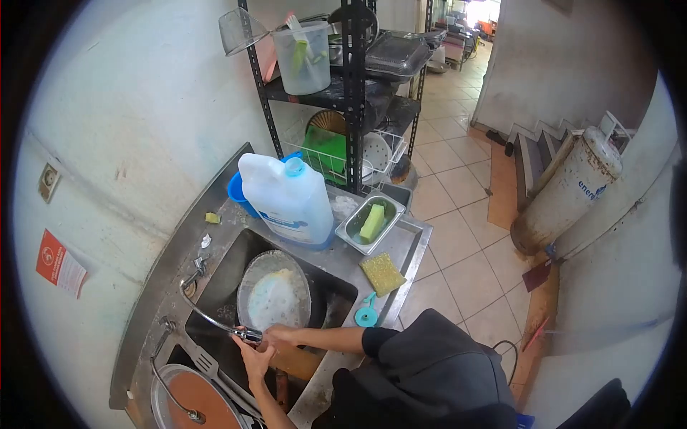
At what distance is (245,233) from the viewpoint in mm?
719

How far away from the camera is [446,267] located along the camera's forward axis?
55.11 inches

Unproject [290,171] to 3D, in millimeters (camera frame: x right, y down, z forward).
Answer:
(-118, -85, 412)

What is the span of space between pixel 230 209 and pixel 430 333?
2.528 feet

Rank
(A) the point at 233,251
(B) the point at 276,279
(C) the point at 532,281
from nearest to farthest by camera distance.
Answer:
(A) the point at 233,251 → (B) the point at 276,279 → (C) the point at 532,281

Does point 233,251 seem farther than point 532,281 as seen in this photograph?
No

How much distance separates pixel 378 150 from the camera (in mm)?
928

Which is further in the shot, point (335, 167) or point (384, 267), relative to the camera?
point (335, 167)

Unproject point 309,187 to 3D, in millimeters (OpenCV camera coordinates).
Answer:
(-83, -55, 430)

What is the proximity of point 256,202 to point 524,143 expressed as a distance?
2574 millimetres

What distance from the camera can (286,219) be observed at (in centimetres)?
48.8

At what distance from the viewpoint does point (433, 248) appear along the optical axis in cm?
146.2

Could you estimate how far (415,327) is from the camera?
1.049ft

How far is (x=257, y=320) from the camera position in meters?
0.741

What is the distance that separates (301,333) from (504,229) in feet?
5.654

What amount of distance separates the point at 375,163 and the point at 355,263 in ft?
1.634

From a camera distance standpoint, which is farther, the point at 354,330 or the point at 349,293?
the point at 349,293

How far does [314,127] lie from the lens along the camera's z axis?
989mm

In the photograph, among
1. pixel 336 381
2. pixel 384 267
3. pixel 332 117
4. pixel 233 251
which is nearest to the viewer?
pixel 336 381

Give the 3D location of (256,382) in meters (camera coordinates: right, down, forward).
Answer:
(-0.219, 0.386, 0.362)

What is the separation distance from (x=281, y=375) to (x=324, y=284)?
420 millimetres

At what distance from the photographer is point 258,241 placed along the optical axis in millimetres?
798

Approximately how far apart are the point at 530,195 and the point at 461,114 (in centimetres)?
150.8
